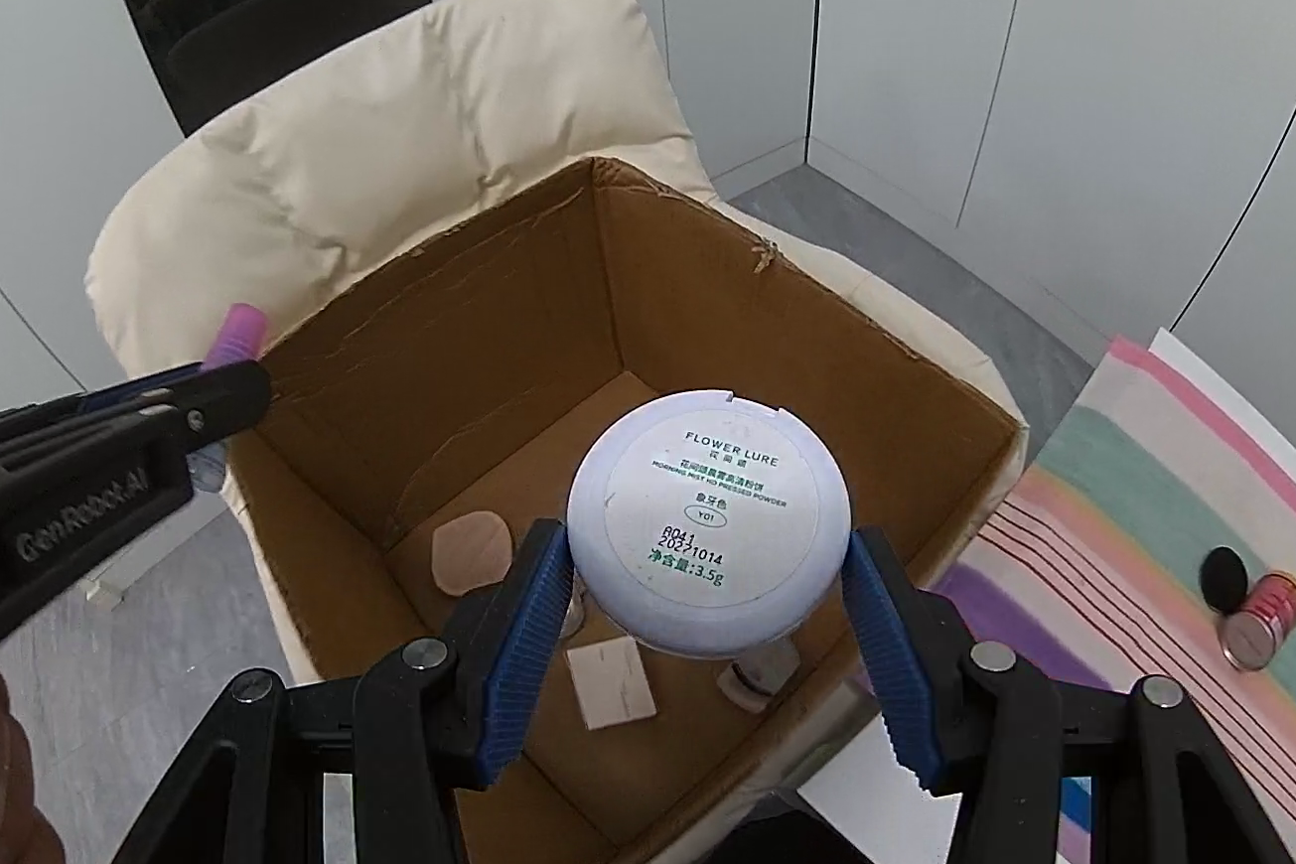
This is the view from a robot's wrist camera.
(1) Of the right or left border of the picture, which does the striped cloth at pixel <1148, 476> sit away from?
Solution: left
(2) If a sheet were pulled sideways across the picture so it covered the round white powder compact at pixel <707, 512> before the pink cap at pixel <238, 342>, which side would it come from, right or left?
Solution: right
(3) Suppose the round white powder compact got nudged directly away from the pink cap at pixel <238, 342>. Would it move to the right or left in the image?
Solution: right
